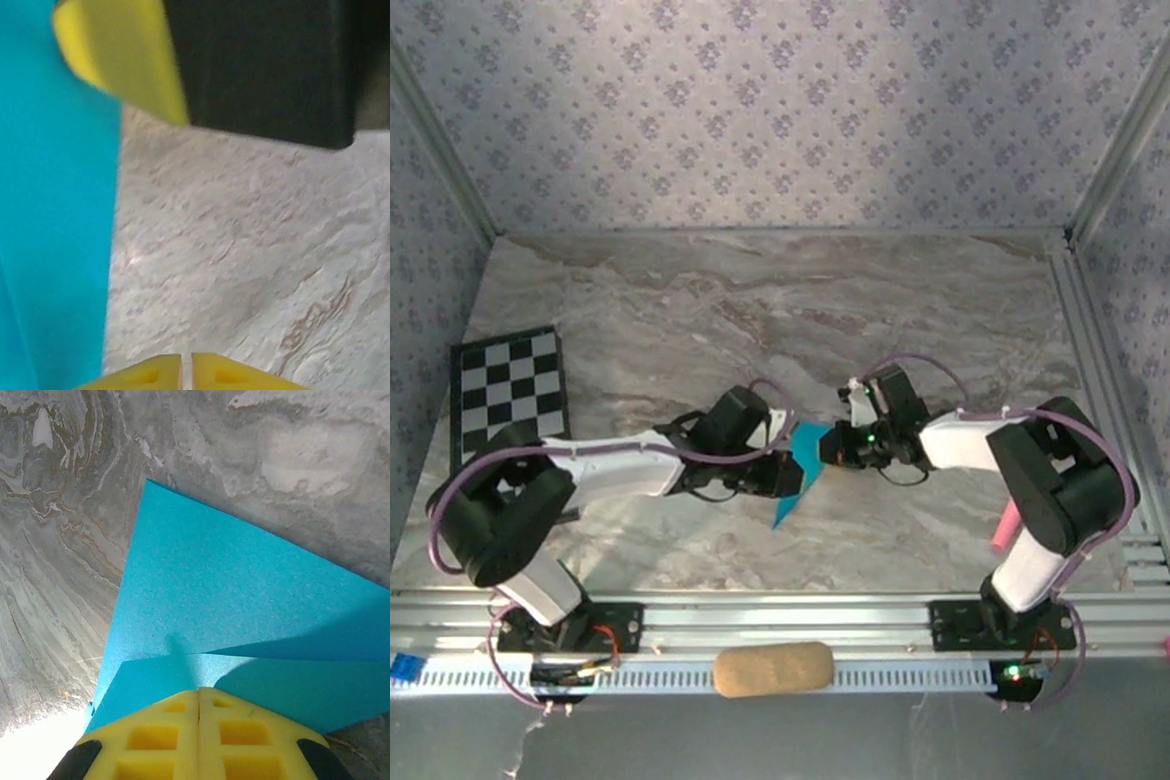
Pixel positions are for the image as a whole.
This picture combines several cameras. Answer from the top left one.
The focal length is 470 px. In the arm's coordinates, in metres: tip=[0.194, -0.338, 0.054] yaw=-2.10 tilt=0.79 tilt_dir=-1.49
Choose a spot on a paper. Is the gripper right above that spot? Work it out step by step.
Paper: at (18, 215)
Going straight down, the gripper lands at: (87, 330)
Gap right in the image ≈ -0.019 m
Gap up in the image ≈ 0.032 m
Image right, in the arm's axes = (cos(yaw), sin(yaw)) = (cos(-2.10), sin(-2.10)) = (-0.505, -0.863)
Image up, in the arm's axes = (-sin(yaw), cos(yaw)) = (0.863, -0.505)
Move = gap right × image right + gap up × image up = -0.019 × (-0.505, -0.863) + 0.032 × (0.863, -0.505) = (0.037, 0.000) m
Goal = tip + move = (0.194, -0.338) + (0.037, 0.000) = (0.231, -0.338) m
Length of the move = √(0.037² + 0.000²) = 0.037 m
Lined up (within 0.02 m)? 0.037 ≥ 0.02, so no
